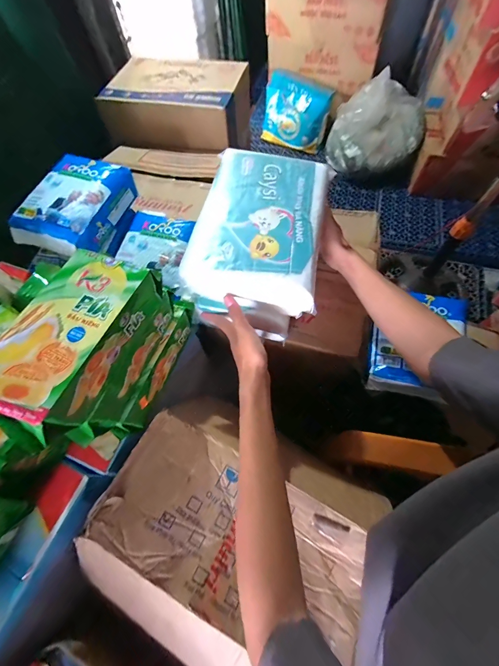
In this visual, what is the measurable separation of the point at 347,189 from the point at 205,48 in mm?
1196

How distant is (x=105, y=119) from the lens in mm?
914

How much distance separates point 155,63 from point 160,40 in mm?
1115

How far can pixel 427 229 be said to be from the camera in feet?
4.738

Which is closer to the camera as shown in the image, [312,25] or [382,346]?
[382,346]

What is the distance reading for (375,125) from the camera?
4.638 ft

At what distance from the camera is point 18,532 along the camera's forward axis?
39.3 cm

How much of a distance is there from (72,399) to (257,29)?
235.5 centimetres

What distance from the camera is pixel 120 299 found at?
33.8 centimetres

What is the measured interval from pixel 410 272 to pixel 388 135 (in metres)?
0.759

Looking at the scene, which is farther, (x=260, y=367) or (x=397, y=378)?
(x=397, y=378)

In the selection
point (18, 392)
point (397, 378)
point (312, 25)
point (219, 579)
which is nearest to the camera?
point (18, 392)

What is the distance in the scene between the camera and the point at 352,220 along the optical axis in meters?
0.994

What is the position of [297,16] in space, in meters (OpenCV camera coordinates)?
(0.236, -1.561, 1.413)

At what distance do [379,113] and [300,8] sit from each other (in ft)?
2.105

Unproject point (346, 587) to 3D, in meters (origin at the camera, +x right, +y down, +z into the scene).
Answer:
(0.128, 0.335, 0.377)

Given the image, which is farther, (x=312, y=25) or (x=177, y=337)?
(x=312, y=25)

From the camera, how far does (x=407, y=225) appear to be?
146.2 centimetres

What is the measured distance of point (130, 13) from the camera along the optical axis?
5.308 ft

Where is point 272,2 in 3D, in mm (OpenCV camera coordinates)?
(111, -1602, 1389)

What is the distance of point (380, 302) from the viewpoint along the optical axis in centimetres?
49.5

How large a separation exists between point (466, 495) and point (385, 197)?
63.32 inches

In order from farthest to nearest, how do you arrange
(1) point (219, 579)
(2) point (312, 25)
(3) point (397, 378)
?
(2) point (312, 25) → (3) point (397, 378) → (1) point (219, 579)
